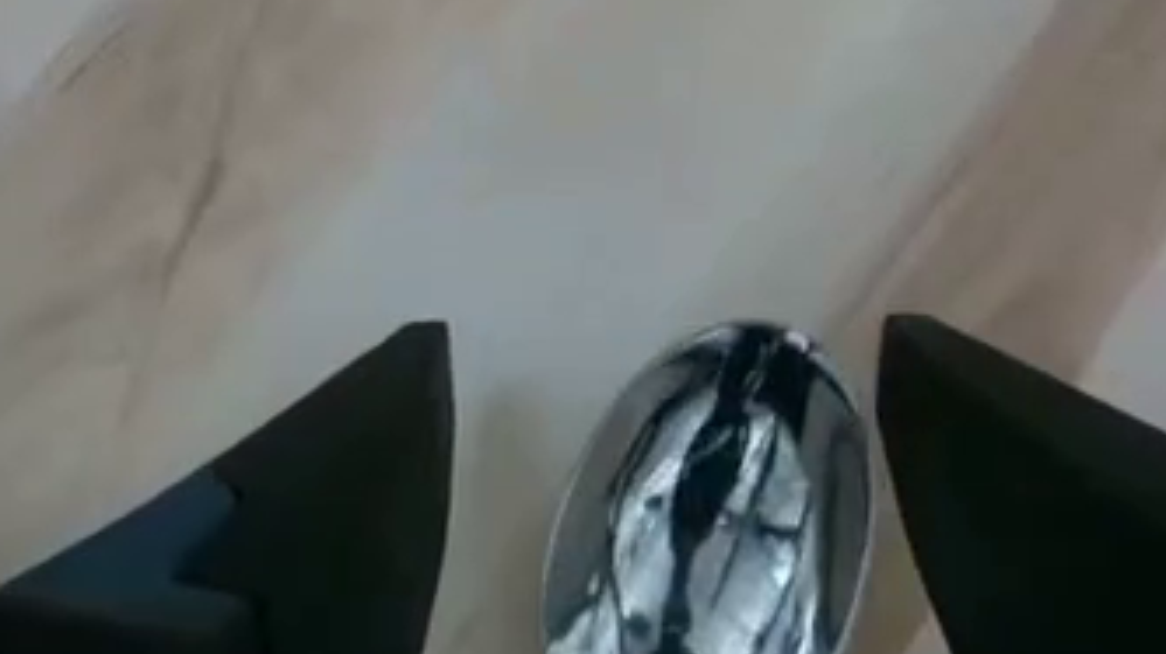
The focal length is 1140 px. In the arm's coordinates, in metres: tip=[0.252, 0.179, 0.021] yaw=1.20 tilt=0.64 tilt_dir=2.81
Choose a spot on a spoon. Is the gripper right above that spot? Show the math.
Spoon: pixel (709, 547)
Spot straight below the gripper: (656, 389)
Gap right in the image ≈ 0.005 m
Gap up in the image ≈ -0.018 m
Image right, in the arm's axes = (cos(yaw), sin(yaw)) = (cos(1.20), sin(1.20)) = (0.362, 0.932)
Image up, in the arm's axes = (-sin(yaw), cos(yaw)) = (-0.932, 0.362)
Move = gap right × image right + gap up × image up = 0.005 × (0.362, 0.932) + (-0.018) × (-0.932, 0.362) = (0.019, -0.002) m
Target = tip + move = (0.252, 0.179) + (0.019, -0.002) = (0.271, 0.177) m
Length of the move = √(0.019² + (-0.002)²) = 0.019 m
Lined up (within 0.02 m)? 0.019 < 0.02, so yes
